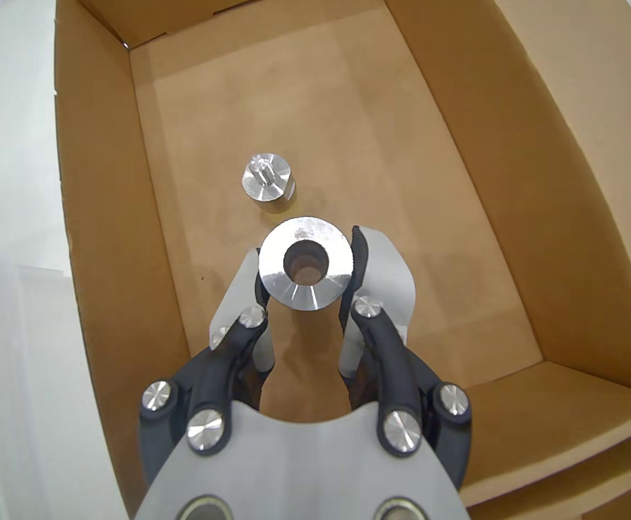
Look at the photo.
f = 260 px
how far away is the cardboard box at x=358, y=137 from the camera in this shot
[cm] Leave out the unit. 16.9
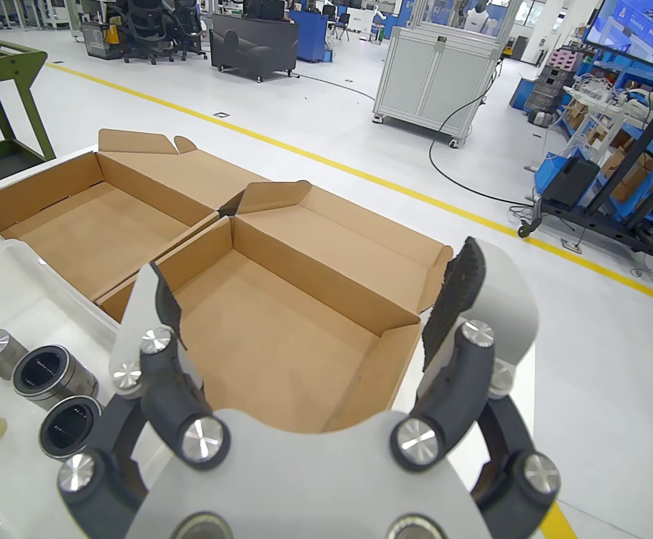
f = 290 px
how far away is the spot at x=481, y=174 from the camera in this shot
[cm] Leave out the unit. 232.2
